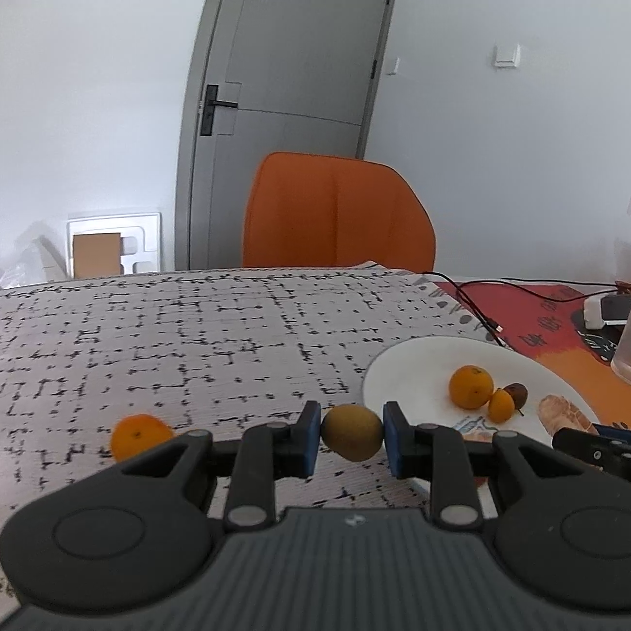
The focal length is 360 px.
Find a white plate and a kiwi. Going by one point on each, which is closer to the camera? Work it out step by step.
White plate: pixel (412, 373), depth ~ 29.4 cm
Kiwi: pixel (350, 430), depth ~ 12.9 cm
Compare the depths: 12.9 < 29.4
Closer to the camera: kiwi
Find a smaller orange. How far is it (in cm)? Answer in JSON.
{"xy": [137, 432], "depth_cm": 17.3}
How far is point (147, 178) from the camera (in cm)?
128.5
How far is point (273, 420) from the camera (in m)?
0.250
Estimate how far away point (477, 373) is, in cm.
28.3
